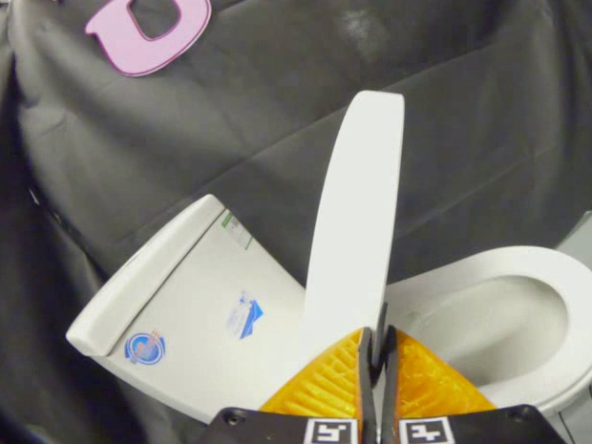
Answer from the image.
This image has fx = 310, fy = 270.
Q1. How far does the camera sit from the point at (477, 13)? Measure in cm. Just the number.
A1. 49.7

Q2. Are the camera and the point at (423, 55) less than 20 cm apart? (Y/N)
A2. N

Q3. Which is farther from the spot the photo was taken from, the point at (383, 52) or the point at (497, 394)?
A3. point at (383, 52)

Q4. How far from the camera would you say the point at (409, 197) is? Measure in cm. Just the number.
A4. 67.9

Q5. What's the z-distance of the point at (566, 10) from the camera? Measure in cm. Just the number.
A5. 44.6

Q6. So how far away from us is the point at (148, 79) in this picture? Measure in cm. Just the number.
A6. 57.4

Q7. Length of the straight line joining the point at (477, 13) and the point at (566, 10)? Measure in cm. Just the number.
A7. 39.6

